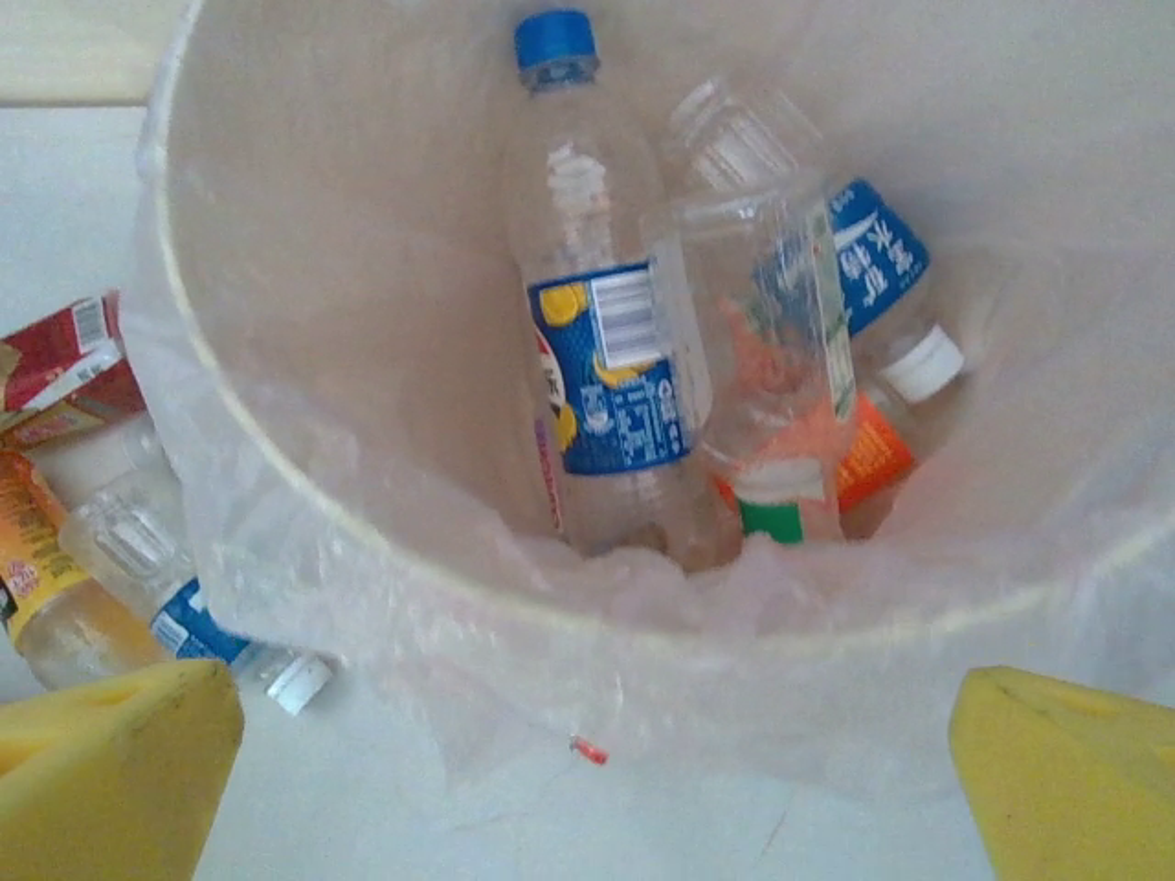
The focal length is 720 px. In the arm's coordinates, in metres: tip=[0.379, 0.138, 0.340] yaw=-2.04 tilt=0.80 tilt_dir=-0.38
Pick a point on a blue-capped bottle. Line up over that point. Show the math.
Blue-capped bottle: pixel (597, 312)
Where the gripper would land: (606, 696)
Gap right in the image ≈ -0.011 m
Gap up in the image ≈ 0.132 m
Image right, in the arm's axes = (cos(yaw), sin(yaw)) = (cos(-2.04), sin(-2.04)) = (-0.452, -0.892)
Image up, in the arm's axes = (-sin(yaw), cos(yaw)) = (0.892, -0.452)
Move = gap right · image right + gap up · image up = -0.011 · (-0.452, -0.892) + 0.132 · (0.892, -0.452) = (0.123, -0.050) m
New position = tip + move = (0.379, 0.138) + (0.123, -0.050) = (0.502, 0.088) m
Distance to move = √(0.123² + (-0.050)²) = 0.133 m
Lined up before the move (within 0.02 m)? 0.133 ≥ 0.02, so no
